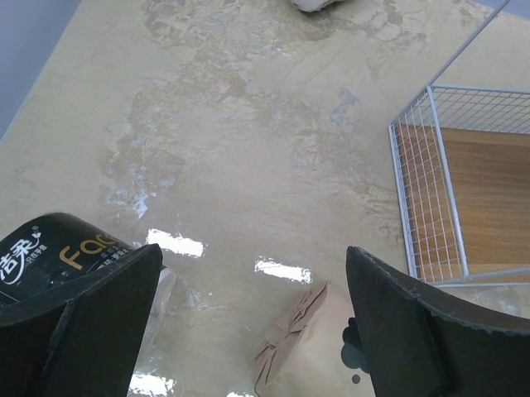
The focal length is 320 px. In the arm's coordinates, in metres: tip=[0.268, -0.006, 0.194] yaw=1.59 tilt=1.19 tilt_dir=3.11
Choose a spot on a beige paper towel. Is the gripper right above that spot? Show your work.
Beige paper towel: pixel (299, 363)
Where the gripper would land: (235, 287)
Gap right in the picture ≈ 0.040 m
Gap up in the picture ≈ -0.058 m
Picture right, in the arm's axes = (cos(yaw), sin(yaw)) = (cos(1.59), sin(1.59)) = (-0.019, 1.000)
Picture up, in the arm's axes = (-sin(yaw), cos(yaw)) = (-1.000, -0.019)
Move = gap right · picture right + gap up · picture up = 0.040 · (-0.019, 1.000) + (-0.058) · (-1.000, -0.019) = (0.057, 0.041) m
Goal = tip + move = (0.268, -0.006) + (0.057, 0.041) = (0.325, 0.035) m
Length of the move = √(0.057² + 0.041²) = 0.070 m
Lined up (within 0.02 m)? 0.070 ≥ 0.02, so no
